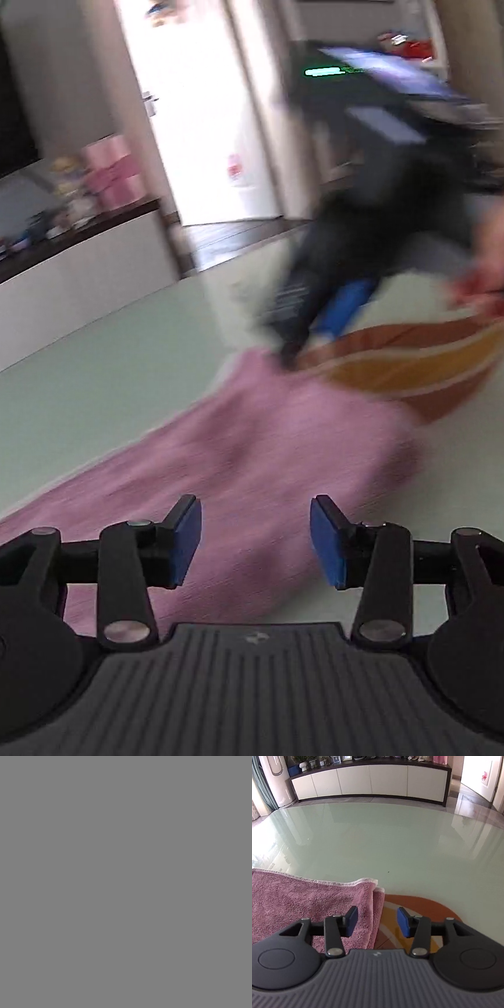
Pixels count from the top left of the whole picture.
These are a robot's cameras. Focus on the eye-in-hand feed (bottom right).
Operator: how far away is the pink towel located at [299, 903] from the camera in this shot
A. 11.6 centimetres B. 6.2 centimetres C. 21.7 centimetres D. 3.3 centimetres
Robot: C.
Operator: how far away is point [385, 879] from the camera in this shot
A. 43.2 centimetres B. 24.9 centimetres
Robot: B.
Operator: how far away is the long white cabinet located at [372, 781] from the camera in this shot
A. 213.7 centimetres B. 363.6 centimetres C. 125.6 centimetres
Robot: C.
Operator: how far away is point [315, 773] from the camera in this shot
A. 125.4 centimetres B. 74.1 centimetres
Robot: A.
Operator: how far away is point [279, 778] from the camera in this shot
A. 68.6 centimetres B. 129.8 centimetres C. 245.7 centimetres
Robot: B.
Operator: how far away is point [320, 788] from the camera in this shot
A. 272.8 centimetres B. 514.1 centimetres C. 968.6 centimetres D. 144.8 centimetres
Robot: D.
